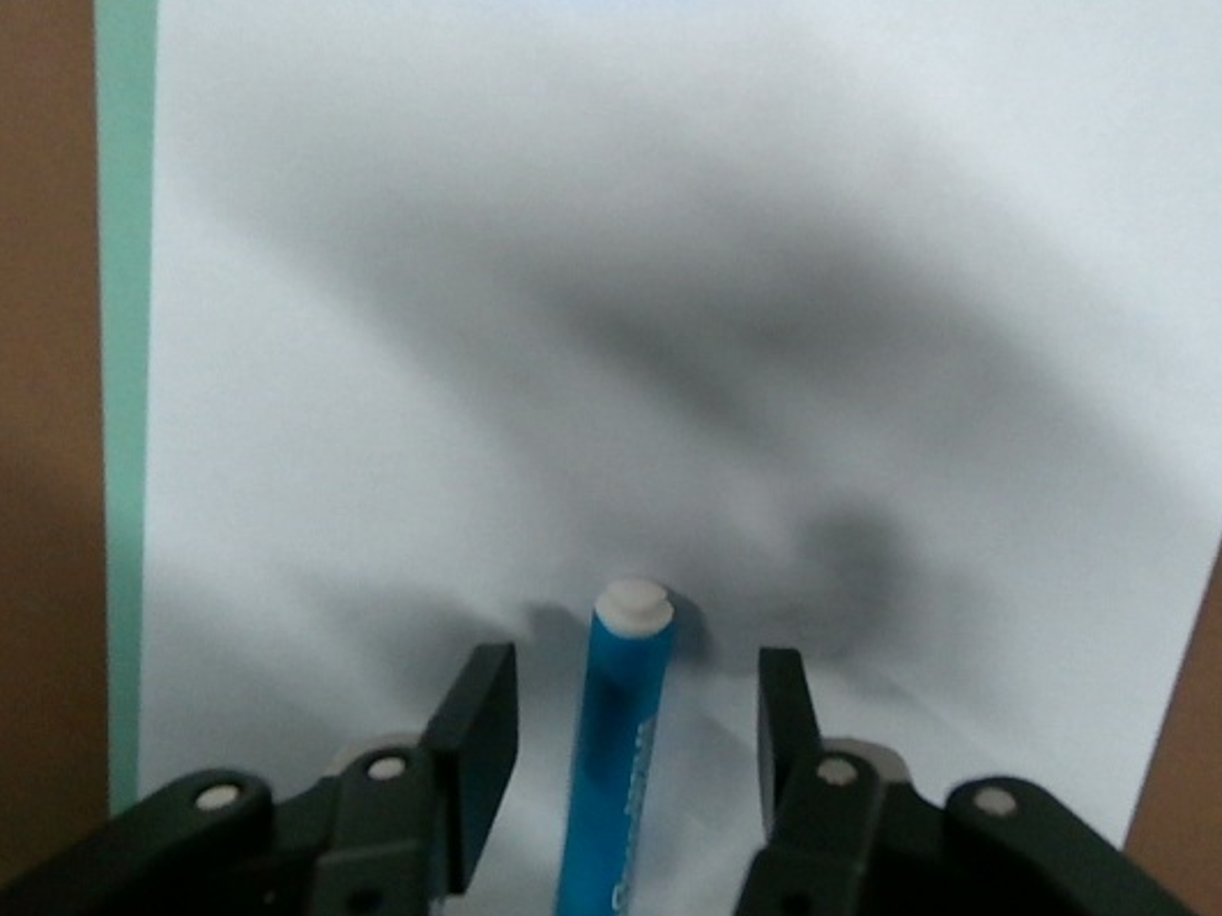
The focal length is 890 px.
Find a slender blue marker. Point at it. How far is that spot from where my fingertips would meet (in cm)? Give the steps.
Where the fingertips would meet: at (641, 700), depth ≈ 16.4 cm
Slender blue marker: at (620, 742), depth ≈ 17.4 cm
Ahead = object depth − fingertip depth = 17.4 − 16.4 = 1.0 cm
Right of the fingertips ≈ -0.5 cm
Down from the fingertips ≈ 1.2 cm
Straight-line distance = √(ahead² + right² + down²) = √(1.0² + (-0.5)² + 1.2²) = 1.6 cm
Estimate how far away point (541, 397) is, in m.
0.171
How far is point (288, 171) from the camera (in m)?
0.164
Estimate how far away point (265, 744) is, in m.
0.194
